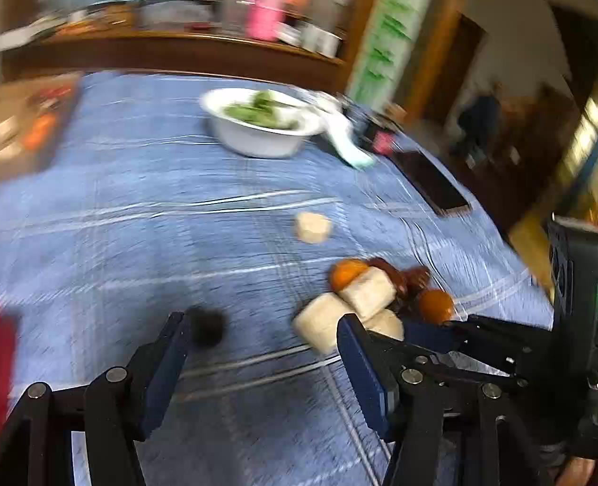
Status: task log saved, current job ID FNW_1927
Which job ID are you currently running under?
The current job ID is FNW_1927.
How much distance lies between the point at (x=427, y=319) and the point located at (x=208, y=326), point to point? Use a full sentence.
Measured point to point, the point at (x=427, y=319) and the point located at (x=208, y=326) are 17.2cm apart.
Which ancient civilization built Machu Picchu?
Machu Picchu was built by the Inca civilization.
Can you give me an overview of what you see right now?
I see a table covered with a blue cloth with pale streaks, with a small cluster of pale, orange and reddish-brown pieces near my black gripper fingers. Further back are a white bowl with something green in it and a dark phone-like object. The background is blurry, with a wooden shelf and some yellow off to the right.
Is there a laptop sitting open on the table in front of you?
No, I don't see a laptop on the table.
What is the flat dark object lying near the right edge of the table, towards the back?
It looks like a smartphone.
